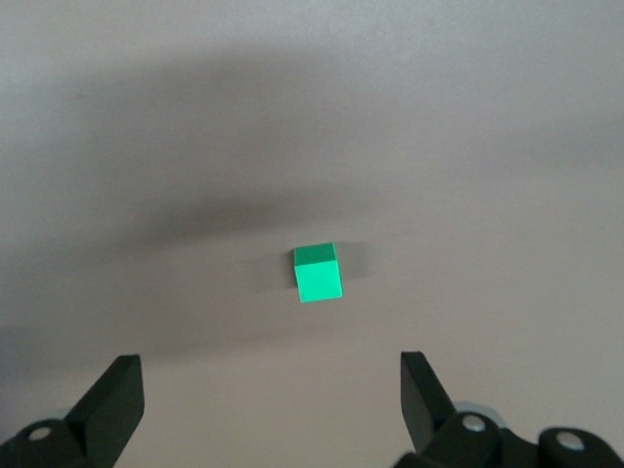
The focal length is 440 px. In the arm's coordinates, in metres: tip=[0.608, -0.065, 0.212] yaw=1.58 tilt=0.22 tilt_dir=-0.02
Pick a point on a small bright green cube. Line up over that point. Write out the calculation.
Small bright green cube: pixel (316, 272)
Where the gripper would land: (287, 185)
Error right in the picture ~ 0.023 m
Error up in the picture ~ -0.065 m
Picture right, in the arm's axes = (cos(yaw), sin(yaw)) = (cos(1.58), sin(1.58)) = (-0.009, 1.000)
Picture up, in the arm's axes = (-sin(yaw), cos(yaw)) = (-1.000, -0.009)
Move = error right * picture right + error up * picture up = 0.023 * (-0.009, 1.000) + (-0.065) * (-1.000, -0.009) = (0.065, 0.024) m
Target = tip + move = (0.608, -0.065) + (0.065, 0.024) = (0.673, -0.041) m
Distance to move = sqrt(0.065**2 + 0.024**2) = 0.069 m
Already lined up (within 0.02 m)? 0.069 >= 0.02, so no
